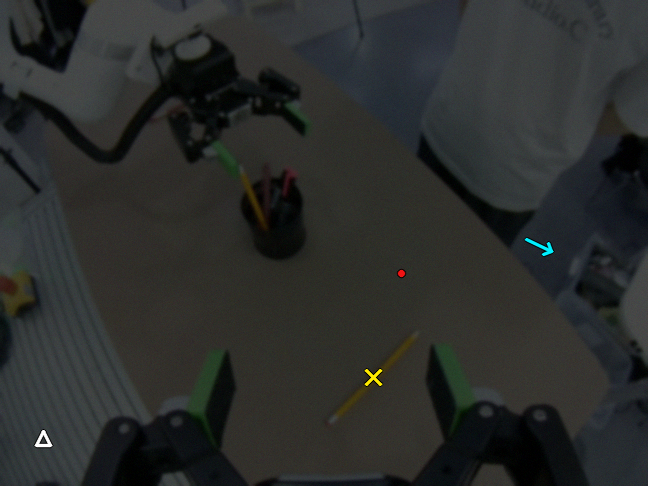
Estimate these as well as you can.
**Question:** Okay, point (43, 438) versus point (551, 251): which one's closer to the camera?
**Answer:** Point (43, 438)

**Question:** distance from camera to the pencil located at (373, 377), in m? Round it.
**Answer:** About 0.48 m

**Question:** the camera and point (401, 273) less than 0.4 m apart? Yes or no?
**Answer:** No

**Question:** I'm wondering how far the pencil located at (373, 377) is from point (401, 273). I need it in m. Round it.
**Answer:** About 0.16 m

